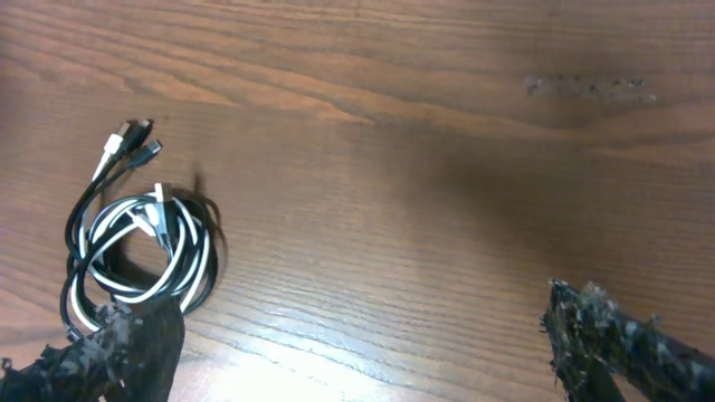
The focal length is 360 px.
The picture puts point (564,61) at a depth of 24.6 cm.
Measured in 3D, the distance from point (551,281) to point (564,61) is 14.9 cm.
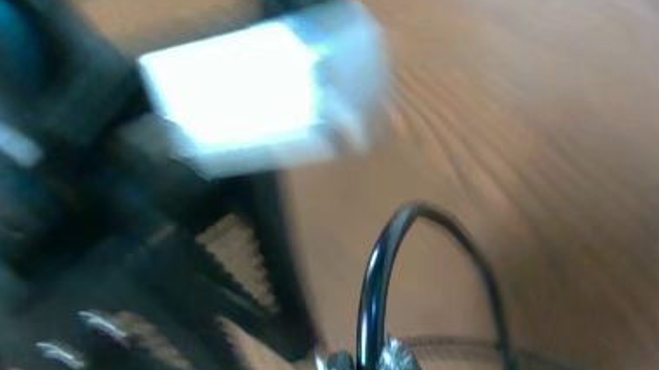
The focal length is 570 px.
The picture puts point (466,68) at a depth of 49.2 cm.
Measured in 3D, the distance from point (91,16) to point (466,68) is 55.6 cm.
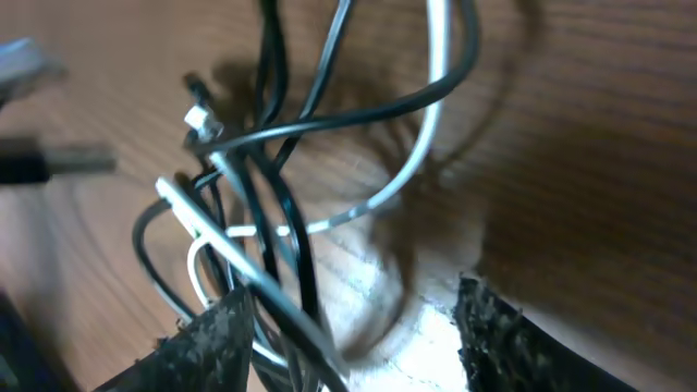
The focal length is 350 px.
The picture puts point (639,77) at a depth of 8.1 cm.
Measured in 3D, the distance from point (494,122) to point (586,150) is 2.3 cm.
